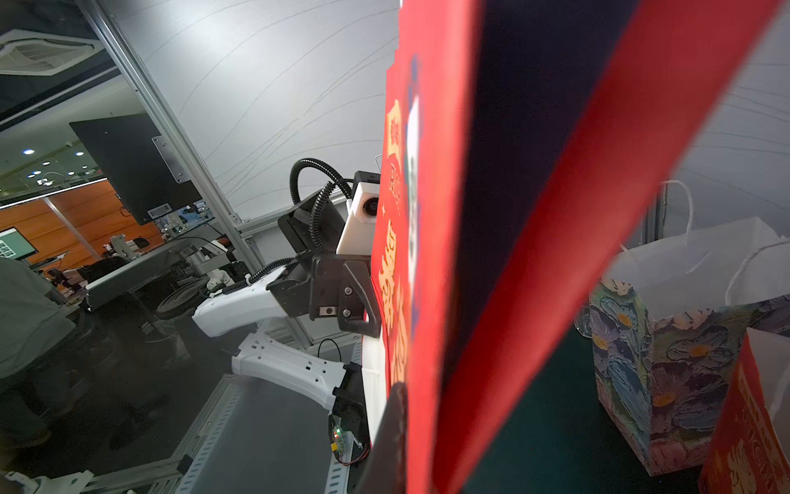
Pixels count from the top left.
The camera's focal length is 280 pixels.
what's the side-to-side gap from the fingers to the bag at pixel column 668, row 323
Use cm. Approximately 26.9 centimeters to the right.
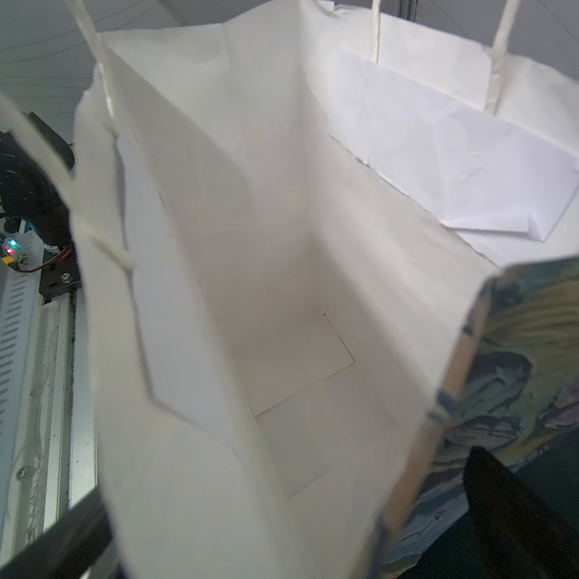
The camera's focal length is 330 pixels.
what's the side-to-side gap from the fingers to the paper at pixel column 492, row 179
Use cm. Approximately 7.2 centimeters to the right.
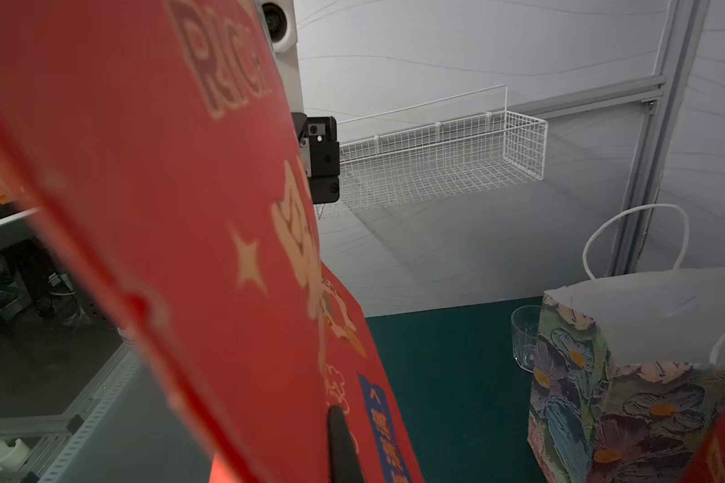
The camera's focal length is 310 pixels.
what's the side-to-side gap from the fingers to the bag at pixel column 632, row 388
Use cm. Approximately 27.4 centimeters to the right.
